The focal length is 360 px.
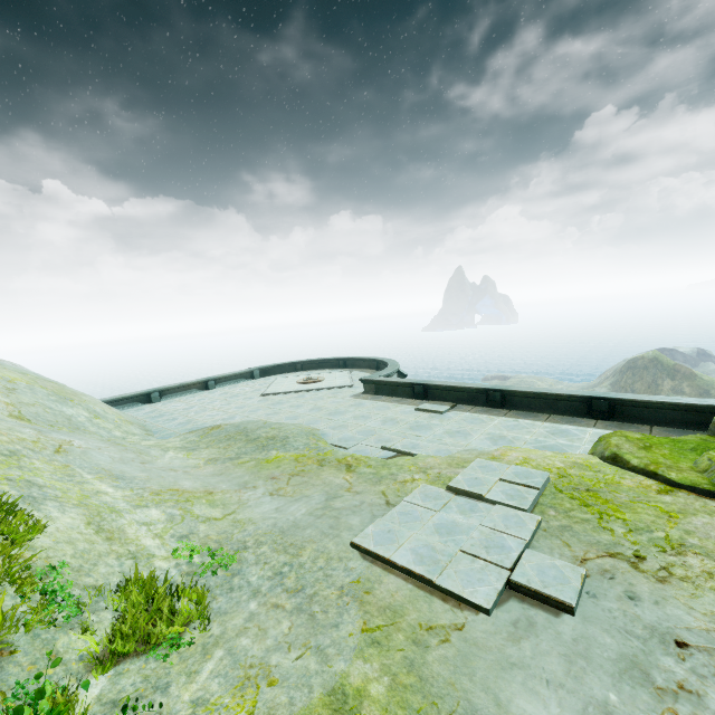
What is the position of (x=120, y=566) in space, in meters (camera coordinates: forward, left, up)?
(5.40, 3.59, -3.17)

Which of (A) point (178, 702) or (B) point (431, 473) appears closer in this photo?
(A) point (178, 702)

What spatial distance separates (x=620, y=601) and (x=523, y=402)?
10424 millimetres

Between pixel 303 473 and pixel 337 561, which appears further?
pixel 303 473

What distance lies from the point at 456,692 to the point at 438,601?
1.18 metres

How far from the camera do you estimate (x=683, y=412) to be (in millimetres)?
11258

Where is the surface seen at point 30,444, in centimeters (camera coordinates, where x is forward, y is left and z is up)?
(770, 704, -187)

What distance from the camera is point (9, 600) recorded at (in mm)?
4219

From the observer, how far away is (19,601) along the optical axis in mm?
4270

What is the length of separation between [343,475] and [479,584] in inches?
176

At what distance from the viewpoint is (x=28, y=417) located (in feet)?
38.7

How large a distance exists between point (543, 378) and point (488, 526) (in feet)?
197

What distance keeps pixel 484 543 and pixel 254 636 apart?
3.59 m

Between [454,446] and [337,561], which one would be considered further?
[454,446]

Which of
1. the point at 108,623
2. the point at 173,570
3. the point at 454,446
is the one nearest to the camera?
the point at 108,623

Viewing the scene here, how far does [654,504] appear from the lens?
6543 mm

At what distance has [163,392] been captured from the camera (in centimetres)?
2311

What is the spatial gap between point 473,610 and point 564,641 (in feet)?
3.41

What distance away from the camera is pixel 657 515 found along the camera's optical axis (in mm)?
6223

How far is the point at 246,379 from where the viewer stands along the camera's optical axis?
90.5 feet

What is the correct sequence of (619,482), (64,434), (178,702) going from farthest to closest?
1. (64,434)
2. (619,482)
3. (178,702)

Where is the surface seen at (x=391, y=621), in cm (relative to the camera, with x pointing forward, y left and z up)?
(461, -44, -341)

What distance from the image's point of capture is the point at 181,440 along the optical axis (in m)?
13.6
